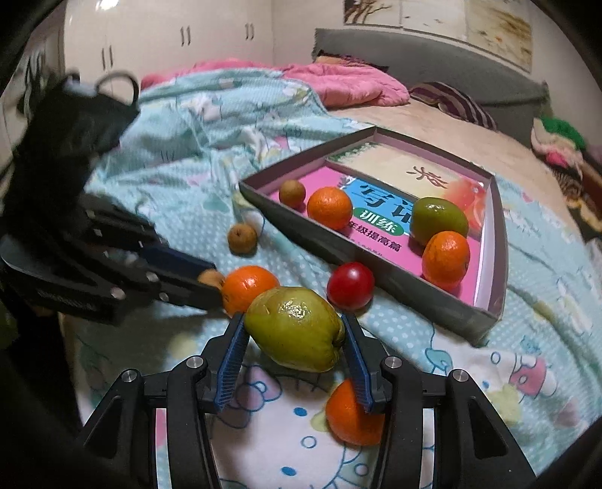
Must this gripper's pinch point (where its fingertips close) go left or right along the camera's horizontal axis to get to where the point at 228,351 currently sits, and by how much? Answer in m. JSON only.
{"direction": "left", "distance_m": 0.029}

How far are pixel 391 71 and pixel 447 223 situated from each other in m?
2.07

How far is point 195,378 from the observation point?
68 mm

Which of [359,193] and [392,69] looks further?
[392,69]

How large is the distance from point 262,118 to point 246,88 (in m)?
0.12

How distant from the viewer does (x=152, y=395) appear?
0.194ft

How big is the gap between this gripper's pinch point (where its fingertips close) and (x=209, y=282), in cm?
6.8

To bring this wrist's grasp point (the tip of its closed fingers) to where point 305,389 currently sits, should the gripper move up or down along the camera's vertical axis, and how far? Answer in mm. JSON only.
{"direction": "down", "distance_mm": 37}

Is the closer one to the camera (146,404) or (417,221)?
(146,404)

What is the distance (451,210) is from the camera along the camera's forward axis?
0.15 meters

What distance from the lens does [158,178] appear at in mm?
261

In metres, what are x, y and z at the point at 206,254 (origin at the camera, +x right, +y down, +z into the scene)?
(-0.071, -0.003, 0.174)

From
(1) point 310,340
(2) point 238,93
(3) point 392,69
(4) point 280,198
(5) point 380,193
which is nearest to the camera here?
(1) point 310,340

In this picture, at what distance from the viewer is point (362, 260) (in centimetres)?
14.0

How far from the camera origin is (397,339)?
11.8cm

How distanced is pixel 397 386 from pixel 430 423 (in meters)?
0.07

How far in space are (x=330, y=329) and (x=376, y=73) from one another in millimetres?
1527

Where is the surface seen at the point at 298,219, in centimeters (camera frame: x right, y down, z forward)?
(0.1, -2.7, 16.1)

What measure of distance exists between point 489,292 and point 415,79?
2034mm

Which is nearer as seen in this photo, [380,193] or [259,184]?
[259,184]

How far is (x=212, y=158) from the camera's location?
0.26m

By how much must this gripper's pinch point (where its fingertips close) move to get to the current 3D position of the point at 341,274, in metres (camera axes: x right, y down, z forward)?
(0.026, -0.027, 0.008)

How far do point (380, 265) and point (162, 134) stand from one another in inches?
14.69

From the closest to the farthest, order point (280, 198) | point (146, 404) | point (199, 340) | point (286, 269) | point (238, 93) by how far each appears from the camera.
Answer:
point (146, 404)
point (199, 340)
point (286, 269)
point (280, 198)
point (238, 93)

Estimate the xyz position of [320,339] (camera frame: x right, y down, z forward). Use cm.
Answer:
(1.0, 3.5, 9.4)

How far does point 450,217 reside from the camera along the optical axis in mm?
151

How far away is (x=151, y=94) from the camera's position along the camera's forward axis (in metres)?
0.32
